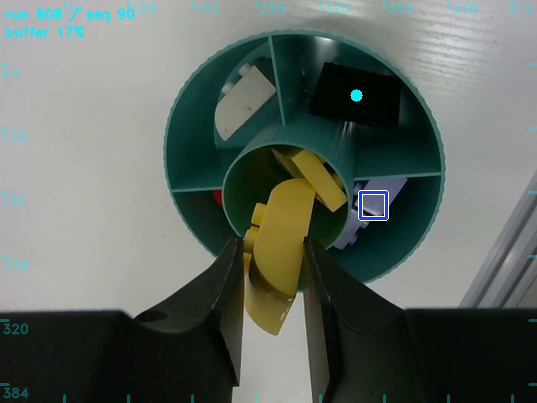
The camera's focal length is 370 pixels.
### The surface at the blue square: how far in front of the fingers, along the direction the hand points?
60 mm.

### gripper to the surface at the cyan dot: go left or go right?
Right.

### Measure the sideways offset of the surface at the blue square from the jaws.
Right 59 mm.

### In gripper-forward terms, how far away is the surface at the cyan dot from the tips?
94 mm.

